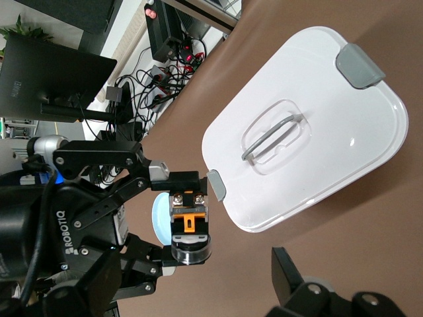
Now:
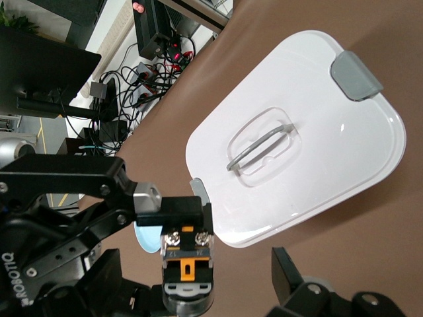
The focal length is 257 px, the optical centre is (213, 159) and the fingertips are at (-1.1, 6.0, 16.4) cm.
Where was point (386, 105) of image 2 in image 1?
[389, 91]
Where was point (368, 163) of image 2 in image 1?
[373, 146]
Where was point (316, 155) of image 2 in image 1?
[324, 141]
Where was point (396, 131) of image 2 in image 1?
[399, 114]
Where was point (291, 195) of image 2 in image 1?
[301, 181]
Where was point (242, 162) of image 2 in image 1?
[256, 151]
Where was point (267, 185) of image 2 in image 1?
[279, 172]
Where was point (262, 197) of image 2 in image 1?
[274, 184]
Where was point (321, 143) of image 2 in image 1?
[329, 130]
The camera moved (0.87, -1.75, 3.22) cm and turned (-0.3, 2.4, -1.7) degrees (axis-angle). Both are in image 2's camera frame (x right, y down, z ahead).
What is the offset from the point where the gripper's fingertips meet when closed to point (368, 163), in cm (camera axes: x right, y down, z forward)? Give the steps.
In image 1: (373, 146)
Lens distortion: small
Without the rotation = (373, 146) rotated by (0.3, -2.4, 1.7) degrees = (359, 149)
Disparity in y = 149 - 163 = -14 px
Pixels from centre = 149 - 159 = -10 px
Depth = (focal length · move down - pixels from centre · move ahead) / disparity = (257 · (-1.75) - (-10) · 3.22) / (-14) = (-449.75 - (-32.2)) / (-14) = -417.55 / (-14) = 29.8 cm
Right of the camera ≈ 18.2 cm
Down from the camera ≈ 0.5 cm
Offset = (right, down, depth) - fingertips = (18.2, 0.5, 29.8) - (-1.1, 6.0, 16.4) = (19.3, -5.5, 13.4) cm
Between the fingers? no
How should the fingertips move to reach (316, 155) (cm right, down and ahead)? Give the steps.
In image 1: (324, 141)
Lens distortion: small
Without the rotation = (324, 141) rotated by (0.3, -2.4, 1.7) degrees = (312, 143)
Disparity in y = 143 - 155 = -12 px
Pixels from centre = 143 - 159 = -16 px
Depth = (focal length · move down - pixels from centre · move ahead) / disparity = (257 · (-1.75) - (-16) · 3.22) / (-12) = (-449.75 - (-51.52)) / (-12) = -398.23 / (-12) = 33.2 cm
Right of the camera = (x - centre x) · depth / focal length = (316 - 213) · 33.2 / 257 = 13.3 cm
Down from the camera = (y - centre y) · depth / focal length = (155 - 159) · 33.2 / 257 = -0.5 cm
Offset = (right, down, depth) - fingertips = (13.3, -0.5, 33.2) - (-1.1, 6.0, 16.4) = (14.4, -6.5, 16.8) cm
Between the fingers? no
